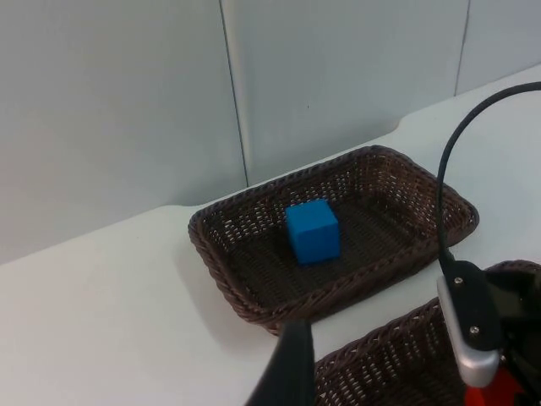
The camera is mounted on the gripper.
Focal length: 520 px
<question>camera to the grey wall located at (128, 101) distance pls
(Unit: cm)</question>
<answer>The depth is 62.3 cm.</answer>
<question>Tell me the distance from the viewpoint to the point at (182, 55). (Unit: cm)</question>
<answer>Close to 62.1 cm.</answer>
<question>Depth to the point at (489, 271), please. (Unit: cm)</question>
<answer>The camera is 51.2 cm from the point at (489, 271).</answer>
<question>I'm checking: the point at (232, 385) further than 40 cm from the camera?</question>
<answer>Yes</answer>
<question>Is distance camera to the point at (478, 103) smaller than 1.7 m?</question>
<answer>Yes</answer>
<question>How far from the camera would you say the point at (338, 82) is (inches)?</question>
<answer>The camera is 29.8 in from the point at (338, 82).</answer>
